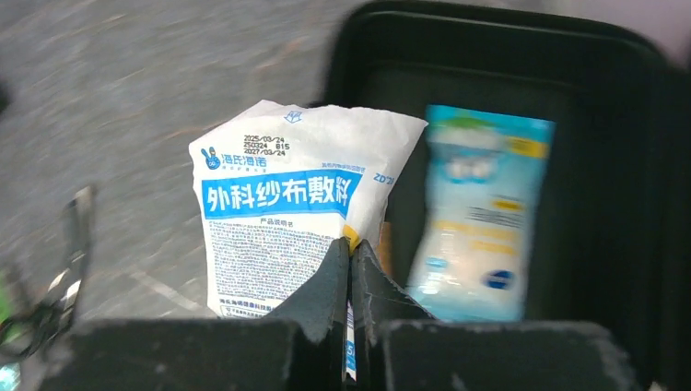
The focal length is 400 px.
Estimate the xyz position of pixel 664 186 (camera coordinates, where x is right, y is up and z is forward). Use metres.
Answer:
(0.198, 0.005, 0.240)

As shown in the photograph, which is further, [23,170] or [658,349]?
[23,170]

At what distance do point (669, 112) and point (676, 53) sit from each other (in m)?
0.05

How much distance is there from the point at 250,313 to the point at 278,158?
2.72 inches

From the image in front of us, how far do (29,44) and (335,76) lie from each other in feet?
1.00

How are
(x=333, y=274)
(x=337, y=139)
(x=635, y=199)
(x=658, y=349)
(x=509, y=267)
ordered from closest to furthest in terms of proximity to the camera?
(x=333, y=274)
(x=337, y=139)
(x=658, y=349)
(x=635, y=199)
(x=509, y=267)

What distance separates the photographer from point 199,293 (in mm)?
335

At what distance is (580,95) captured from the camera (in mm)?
329

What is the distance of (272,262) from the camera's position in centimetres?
16.1

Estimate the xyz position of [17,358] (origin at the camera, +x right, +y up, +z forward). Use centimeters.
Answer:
(-27.3, -13.5, 33.3)

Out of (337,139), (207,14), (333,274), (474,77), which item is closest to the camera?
(333,274)

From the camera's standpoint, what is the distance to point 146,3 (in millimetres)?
365

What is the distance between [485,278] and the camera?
1.000ft

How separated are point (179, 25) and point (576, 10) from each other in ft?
1.16

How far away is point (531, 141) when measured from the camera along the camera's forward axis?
31.2cm

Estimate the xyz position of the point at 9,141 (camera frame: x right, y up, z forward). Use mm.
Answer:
(-298, 48, 358)

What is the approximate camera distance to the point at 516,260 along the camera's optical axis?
12.09 inches

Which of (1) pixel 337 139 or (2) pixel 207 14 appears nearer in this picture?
(1) pixel 337 139

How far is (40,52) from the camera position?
1.200 ft

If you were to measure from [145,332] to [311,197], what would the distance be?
0.12 meters

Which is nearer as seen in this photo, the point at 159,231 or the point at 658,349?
the point at 658,349

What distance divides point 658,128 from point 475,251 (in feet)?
0.47

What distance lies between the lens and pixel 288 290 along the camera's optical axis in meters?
0.16
